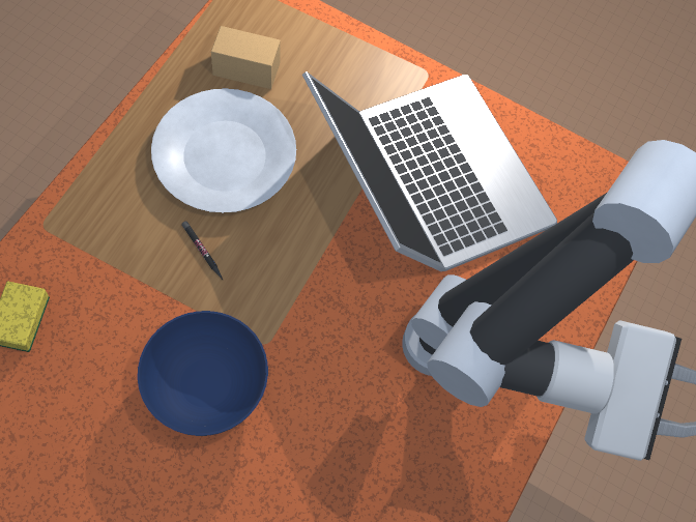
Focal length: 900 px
what is distance of the laptop at column 437, row 172 to the camera
I need it in m.
Answer: 1.41 m from the camera.
What's the distance from my viewpoint to the plate at column 224, row 150? I need it in m.
Answer: 1.41 m.
Judging by depth only, is the box at column 245, row 57 nearer to the viewer than the spot at column 602, row 81? (yes/no)
Answer: Yes.
Estimate depth: the bowl at column 202, row 373. I need it in m.
Answer: That's 1.26 m.
Estimate how far the bowl at column 202, row 373 lies from the plate at column 224, row 150 in the physical scene. I need it in m.
Answer: Somewhere around 0.36 m.
The spot at column 162, row 93 — depth? I need it in m.
Answer: About 1.45 m from the camera.
